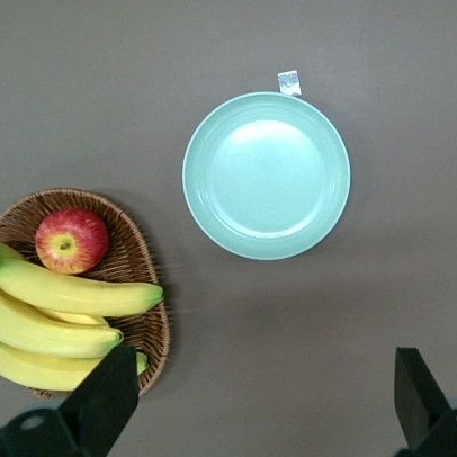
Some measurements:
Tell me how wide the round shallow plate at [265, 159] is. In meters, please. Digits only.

0.195

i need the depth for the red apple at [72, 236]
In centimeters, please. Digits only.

47.9

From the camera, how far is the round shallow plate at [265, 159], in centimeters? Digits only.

52.8

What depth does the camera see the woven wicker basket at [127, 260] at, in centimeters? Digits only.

53.8

